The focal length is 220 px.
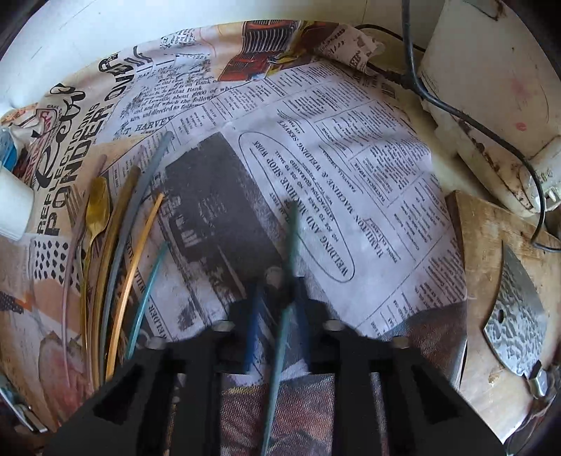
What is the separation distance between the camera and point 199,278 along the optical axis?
128 mm

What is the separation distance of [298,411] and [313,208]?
0.134 m

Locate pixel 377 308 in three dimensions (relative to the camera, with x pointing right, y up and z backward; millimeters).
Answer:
(65, -48, -120)

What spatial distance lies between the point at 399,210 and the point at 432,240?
0.035 meters

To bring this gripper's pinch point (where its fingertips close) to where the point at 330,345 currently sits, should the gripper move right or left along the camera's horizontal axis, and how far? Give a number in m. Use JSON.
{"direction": "right", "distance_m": 0.019}

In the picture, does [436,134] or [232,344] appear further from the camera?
[436,134]

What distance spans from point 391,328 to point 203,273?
0.127 m

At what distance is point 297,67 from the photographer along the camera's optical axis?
198 mm

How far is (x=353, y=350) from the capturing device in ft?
0.203

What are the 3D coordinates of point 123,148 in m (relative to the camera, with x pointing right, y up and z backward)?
(-0.151, 0.083, -0.166)

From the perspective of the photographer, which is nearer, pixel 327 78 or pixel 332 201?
pixel 332 201

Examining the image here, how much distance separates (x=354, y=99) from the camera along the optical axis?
0.179 meters

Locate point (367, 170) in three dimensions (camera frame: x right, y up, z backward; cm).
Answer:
(7.1, 4.7, -15.1)

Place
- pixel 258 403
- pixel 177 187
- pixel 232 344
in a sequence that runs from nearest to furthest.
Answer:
pixel 232 344
pixel 258 403
pixel 177 187

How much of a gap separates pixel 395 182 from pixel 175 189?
167 mm

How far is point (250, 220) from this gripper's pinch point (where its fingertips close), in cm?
4.8

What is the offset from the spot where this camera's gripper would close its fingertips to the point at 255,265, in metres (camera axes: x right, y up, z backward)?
(-0.013, 0.016, -0.001)

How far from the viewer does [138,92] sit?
199 mm

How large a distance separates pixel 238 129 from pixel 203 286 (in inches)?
4.91

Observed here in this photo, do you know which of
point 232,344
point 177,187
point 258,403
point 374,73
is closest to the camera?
point 232,344

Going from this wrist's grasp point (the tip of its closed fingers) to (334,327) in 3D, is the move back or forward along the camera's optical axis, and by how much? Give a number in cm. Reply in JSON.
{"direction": "back", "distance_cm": 5.5}

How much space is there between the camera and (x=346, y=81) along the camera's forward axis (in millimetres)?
190

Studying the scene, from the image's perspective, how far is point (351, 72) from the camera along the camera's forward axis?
0.651 feet

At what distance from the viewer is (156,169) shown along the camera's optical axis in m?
0.154

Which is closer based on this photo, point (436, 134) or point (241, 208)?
point (241, 208)

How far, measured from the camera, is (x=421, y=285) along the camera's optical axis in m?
0.122

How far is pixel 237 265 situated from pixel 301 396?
93 mm
